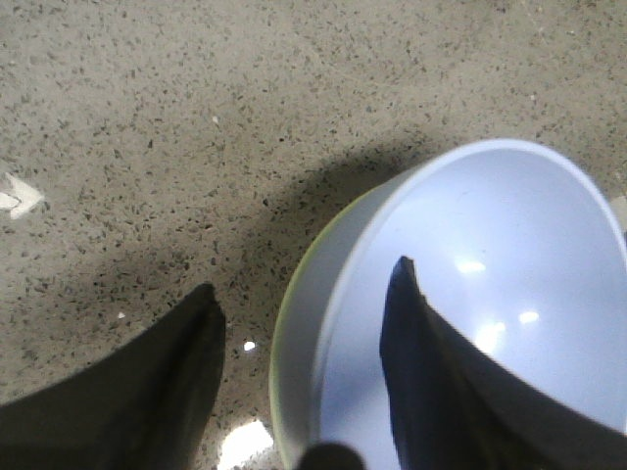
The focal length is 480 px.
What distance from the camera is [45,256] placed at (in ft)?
0.596

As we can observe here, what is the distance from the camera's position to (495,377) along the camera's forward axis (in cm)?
8.1

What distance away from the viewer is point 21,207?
183 millimetres

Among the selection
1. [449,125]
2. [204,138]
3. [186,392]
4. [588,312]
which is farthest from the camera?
[449,125]

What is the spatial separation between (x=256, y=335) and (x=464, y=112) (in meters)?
0.146

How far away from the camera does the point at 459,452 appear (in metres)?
0.077

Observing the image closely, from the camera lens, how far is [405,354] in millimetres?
109

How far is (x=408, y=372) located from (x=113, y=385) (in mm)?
60

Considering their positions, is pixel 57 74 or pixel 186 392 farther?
pixel 57 74

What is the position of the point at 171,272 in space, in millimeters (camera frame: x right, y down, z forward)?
(-56, 24, 191)

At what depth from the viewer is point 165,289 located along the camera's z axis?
7.46 inches

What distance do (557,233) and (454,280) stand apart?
0.043 m

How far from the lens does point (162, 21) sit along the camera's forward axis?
0.211 metres

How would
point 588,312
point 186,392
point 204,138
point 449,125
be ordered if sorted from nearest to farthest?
point 186,392, point 588,312, point 204,138, point 449,125

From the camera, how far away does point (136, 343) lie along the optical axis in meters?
0.087

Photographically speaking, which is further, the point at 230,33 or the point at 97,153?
the point at 230,33

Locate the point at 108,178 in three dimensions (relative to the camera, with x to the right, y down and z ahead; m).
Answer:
(-0.082, -0.014, 0.193)

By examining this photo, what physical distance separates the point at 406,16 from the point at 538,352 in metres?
0.168

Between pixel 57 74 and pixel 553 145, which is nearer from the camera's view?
pixel 57 74

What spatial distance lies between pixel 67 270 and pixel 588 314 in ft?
0.641

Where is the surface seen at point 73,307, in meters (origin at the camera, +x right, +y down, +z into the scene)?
(-0.089, 0.035, 0.180)

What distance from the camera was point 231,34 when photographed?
218mm

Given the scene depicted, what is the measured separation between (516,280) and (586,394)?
0.047 meters
